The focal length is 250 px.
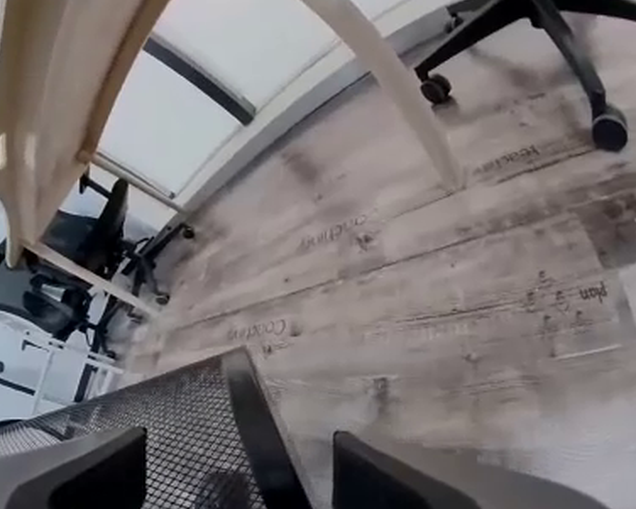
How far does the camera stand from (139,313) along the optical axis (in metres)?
1.189

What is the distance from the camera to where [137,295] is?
1.156m

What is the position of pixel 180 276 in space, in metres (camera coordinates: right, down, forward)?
(-0.637, 0.085, 1.080)

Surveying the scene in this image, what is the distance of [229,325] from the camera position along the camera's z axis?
0.652m

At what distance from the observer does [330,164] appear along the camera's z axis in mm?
749

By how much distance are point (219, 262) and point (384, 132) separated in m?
0.661

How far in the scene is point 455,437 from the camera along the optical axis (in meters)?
0.267

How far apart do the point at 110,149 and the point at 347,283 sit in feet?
5.965

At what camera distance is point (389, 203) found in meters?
0.545

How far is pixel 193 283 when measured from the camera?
0.942 metres

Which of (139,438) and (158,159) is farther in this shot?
(158,159)

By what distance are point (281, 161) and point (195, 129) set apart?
0.776 meters

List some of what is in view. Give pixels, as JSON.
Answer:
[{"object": "pale wooden table leg", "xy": [349, 14]}, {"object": "base band", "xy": [268, 464]}]

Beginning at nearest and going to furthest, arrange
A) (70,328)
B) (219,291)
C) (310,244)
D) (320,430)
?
1. (320,430)
2. (310,244)
3. (219,291)
4. (70,328)

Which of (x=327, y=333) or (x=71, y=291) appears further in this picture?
(x=71, y=291)

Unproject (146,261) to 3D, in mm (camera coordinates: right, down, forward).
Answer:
(-884, 1, 1147)

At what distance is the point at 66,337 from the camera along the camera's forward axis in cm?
111.0

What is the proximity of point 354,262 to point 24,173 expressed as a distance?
2.718 ft
